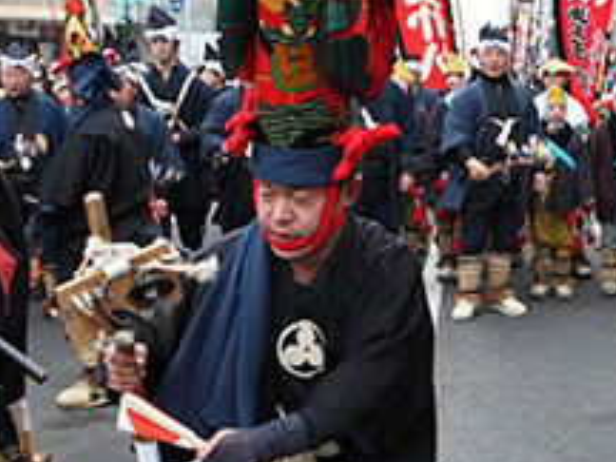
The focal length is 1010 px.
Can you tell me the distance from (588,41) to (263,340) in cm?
796

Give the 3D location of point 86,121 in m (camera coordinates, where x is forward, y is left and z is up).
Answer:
(6.34, 1.34, 0.66)

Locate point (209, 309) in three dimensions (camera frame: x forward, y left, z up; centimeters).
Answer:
(274, 26, -21)

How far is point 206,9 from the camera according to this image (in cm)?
6073

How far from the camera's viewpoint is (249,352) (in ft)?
8.58

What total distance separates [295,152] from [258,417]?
0.70 metres

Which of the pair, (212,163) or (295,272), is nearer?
(295,272)

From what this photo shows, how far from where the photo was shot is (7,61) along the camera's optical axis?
888cm

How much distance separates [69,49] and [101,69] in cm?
47

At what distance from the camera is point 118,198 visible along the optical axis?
20.9 ft

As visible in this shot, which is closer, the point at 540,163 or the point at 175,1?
the point at 540,163

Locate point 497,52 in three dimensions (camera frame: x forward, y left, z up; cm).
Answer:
(832, -157, 146)

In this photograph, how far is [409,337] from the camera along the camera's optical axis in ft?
8.71

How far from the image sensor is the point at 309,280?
9.06ft

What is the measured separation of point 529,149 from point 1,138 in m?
4.41

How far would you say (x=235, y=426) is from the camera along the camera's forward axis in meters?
2.64

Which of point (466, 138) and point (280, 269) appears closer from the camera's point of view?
point (280, 269)

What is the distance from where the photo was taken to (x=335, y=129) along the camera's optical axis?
2681mm

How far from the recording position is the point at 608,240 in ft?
30.3

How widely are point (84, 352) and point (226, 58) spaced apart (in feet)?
2.82

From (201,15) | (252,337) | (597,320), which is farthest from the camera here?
(201,15)

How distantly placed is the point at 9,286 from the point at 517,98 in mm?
5323

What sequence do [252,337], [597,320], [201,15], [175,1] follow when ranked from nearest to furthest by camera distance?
[252,337] < [597,320] < [175,1] < [201,15]
